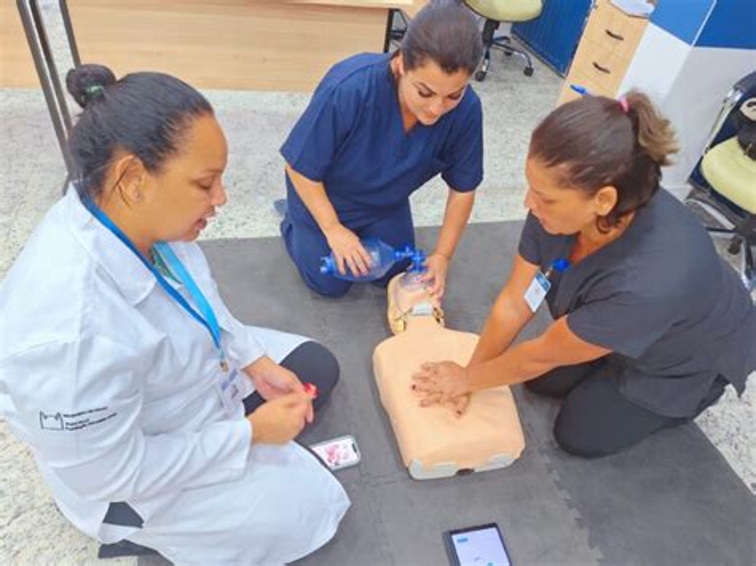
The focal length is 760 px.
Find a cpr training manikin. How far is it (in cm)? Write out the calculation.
Position in the image: (439, 423)
Opposite edges: (389, 283), (477, 471)
Span in the image = √((477 - 389)² + (471 - 283)²) = 208 px
True span ≈ 48.3 cm
Distance from the camera = focal length · true span / span in the image = 760 · 48.3 / 208 = 176.5 cm
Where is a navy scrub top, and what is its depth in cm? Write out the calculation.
Position in the image: (377, 144)
Opposite edges: (283, 145), (482, 142)
Span in the image = √((482 - 283)² + (145 - 142)²) = 199 px
True span ≈ 50.5 cm
Distance from the camera = focal length · true span / span in the image = 760 · 50.5 / 199 = 192.9 cm
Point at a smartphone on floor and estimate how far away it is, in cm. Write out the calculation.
Position in the image: (338, 452)
Opposite edges: (310, 447), (359, 453)
Span in the image = √((359 - 310)² + (453 - 447)²) = 49 px
True span ≈ 11.7 cm
Distance from the camera = focal length · true span / span in the image = 760 · 11.7 / 49 = 181.5 cm
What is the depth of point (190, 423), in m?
1.443
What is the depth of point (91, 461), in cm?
123.5
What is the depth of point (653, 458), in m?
1.910
